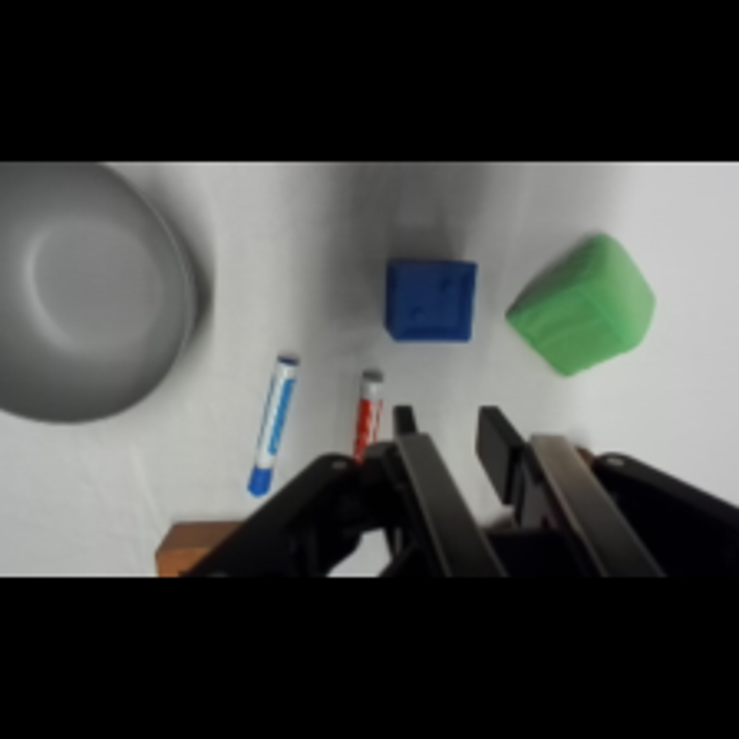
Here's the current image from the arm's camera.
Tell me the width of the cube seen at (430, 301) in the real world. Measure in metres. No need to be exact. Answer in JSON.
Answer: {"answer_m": 0.06}
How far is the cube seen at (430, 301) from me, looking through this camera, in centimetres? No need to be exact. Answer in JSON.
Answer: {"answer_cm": 28}
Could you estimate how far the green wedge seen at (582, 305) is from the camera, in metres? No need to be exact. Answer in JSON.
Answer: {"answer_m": 0.30}
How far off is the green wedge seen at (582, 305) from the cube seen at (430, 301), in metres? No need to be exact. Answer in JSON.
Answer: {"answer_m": 0.12}
